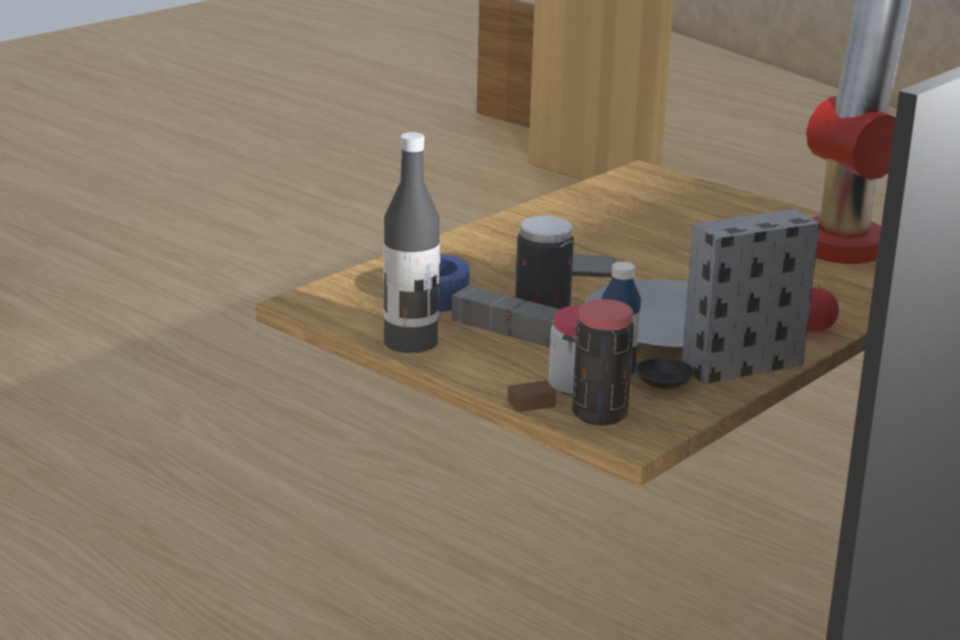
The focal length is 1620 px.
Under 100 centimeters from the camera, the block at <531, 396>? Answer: no
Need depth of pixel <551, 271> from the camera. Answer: Roughly 234 centimeters.
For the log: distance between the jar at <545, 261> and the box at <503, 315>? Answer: Best guess: 10 centimeters.
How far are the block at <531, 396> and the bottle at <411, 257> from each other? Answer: Estimated: 26 centimeters.
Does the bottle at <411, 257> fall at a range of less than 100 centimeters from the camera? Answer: no
